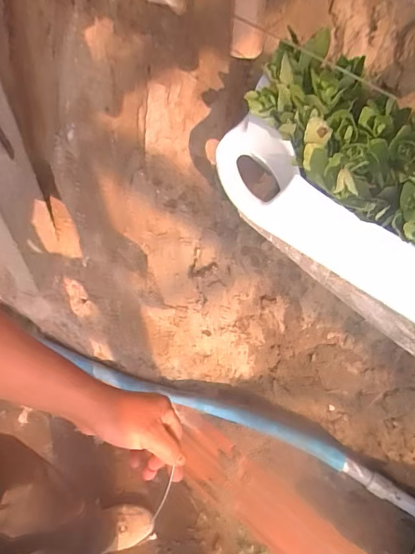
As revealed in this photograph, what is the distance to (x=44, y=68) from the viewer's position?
1003 mm

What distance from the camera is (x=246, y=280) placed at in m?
0.835

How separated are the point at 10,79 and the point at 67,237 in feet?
1.295

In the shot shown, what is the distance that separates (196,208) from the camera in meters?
0.862

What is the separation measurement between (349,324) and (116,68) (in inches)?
25.52

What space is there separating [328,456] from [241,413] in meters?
0.216

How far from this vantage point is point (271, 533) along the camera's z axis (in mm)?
1007

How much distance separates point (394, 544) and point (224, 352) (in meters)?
0.560

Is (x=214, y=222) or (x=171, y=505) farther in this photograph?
(x=171, y=505)

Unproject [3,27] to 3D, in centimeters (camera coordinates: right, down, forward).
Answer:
(-40.3, -48.7, 96.2)

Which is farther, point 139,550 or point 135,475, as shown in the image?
point 135,475

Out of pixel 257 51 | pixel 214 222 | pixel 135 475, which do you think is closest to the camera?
pixel 257 51

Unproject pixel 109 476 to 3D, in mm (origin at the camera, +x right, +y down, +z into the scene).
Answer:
(-280, 577, 1198)

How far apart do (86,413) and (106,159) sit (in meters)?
0.639

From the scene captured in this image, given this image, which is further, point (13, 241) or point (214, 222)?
point (13, 241)

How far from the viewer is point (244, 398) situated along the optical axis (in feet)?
3.325

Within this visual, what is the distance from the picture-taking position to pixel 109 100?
36.56 inches

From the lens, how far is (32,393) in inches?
16.78

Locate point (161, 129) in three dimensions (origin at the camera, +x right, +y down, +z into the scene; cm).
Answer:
(-7.7, -25.3, 80.5)

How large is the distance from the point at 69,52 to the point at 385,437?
97.3cm

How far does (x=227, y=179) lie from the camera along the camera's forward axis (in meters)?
0.579

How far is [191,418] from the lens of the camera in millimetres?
1071

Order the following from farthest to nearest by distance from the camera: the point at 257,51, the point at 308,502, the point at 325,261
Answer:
the point at 308,502, the point at 325,261, the point at 257,51
